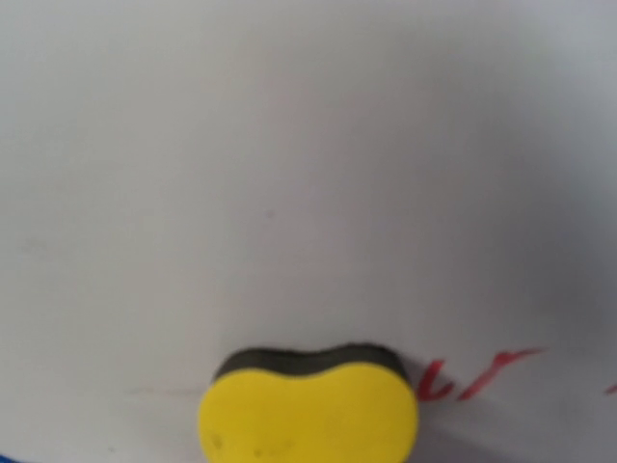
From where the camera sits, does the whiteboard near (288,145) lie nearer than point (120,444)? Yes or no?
yes
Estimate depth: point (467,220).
8.8cm or so.
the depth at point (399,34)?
Roughly 7.9cm from the viewpoint.
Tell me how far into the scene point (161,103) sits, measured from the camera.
Approximately 8.4cm.
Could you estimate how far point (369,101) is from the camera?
I'd say 8.3cm.
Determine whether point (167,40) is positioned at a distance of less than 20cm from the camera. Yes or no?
yes
